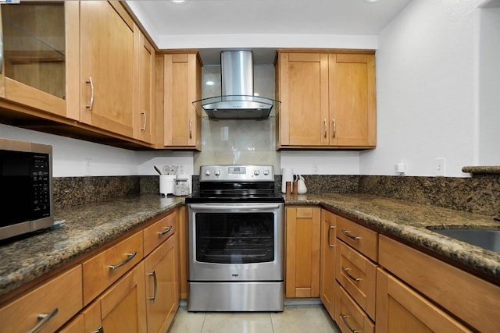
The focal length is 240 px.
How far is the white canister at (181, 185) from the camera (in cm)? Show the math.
Opposite edges: (182, 174), (182, 196)
Actual size ≈ 19.5 cm
Size in the image = 196 - 174 = 22 px
Depth = focal length · actual size / size in the image = 240 · 19.5 / 22 = 212.7 cm
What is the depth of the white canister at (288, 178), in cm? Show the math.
Opposite edges: (285, 167), (285, 193)
Actual size ≈ 25.3 cm
Size in the image = 193 - 167 = 26 px
Depth = focal length · actual size / size in the image = 240 · 25.3 / 26 = 233.5 cm
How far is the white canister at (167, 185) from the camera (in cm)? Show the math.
Opposite edges: (166, 174), (166, 195)
Actual size ≈ 19.3 cm
Size in the image = 195 - 174 = 21 px
Depth = focal length · actual size / size in the image = 240 · 19.3 / 21 = 220.6 cm
